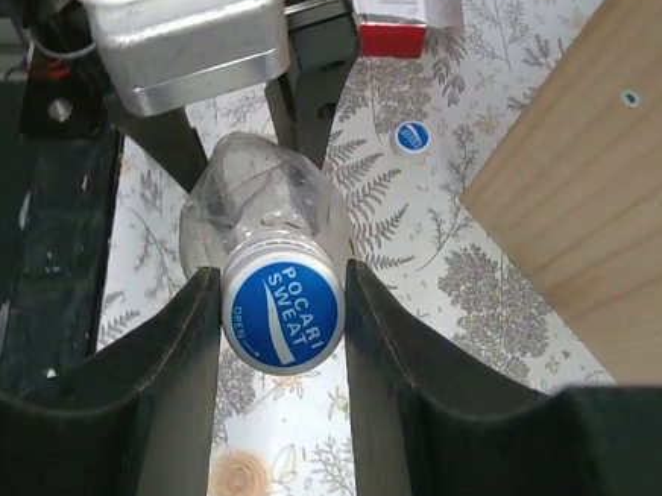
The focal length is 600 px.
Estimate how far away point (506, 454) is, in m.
0.047
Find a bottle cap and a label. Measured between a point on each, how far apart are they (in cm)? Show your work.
Bottle cap: pixel (281, 285), depth ≈ 13.5 cm
Label: pixel (284, 316), depth ≈ 13.6 cm
Gap in the image plane ≈ 0.7 cm
Depth gap = 13.6 - 13.5 = 0.1 cm
Distance = √(gap in the image plane² + depth gap²) = √(0.7² + 0.1²) = 0.7 cm
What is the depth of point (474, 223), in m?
0.463
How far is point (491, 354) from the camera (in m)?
0.429
